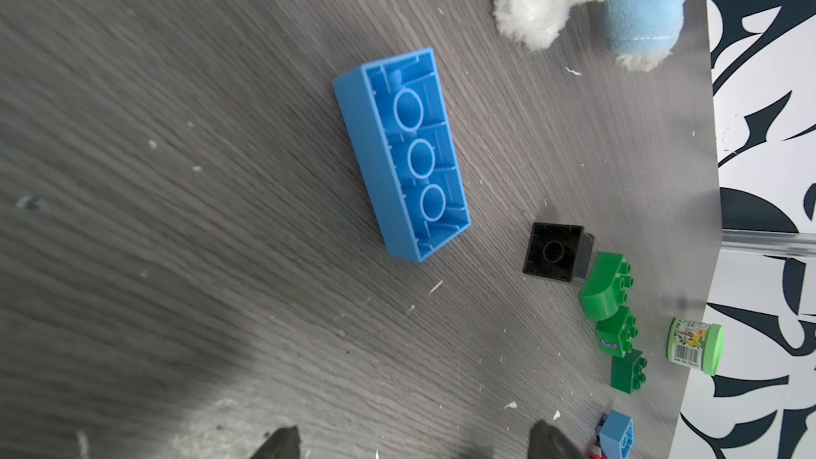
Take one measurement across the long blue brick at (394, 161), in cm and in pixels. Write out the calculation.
Real size ≈ 3.6 cm
Edges: (361, 170), (454, 147)
Apparent size = √((454 − 361)² + (170 − 147)²) = 96 px
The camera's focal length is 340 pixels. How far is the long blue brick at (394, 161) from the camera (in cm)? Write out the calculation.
Depth = focal length × real size / apparent size = 340 × 3.6 / 96 = 12.8 cm
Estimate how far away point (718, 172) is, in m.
0.66
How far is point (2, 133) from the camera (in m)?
0.07
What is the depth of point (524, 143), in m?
0.20
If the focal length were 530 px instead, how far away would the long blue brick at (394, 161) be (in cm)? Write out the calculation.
Depth = focal length × real size / apparent size = 530 × 3.6 / 96 = 19.9 cm
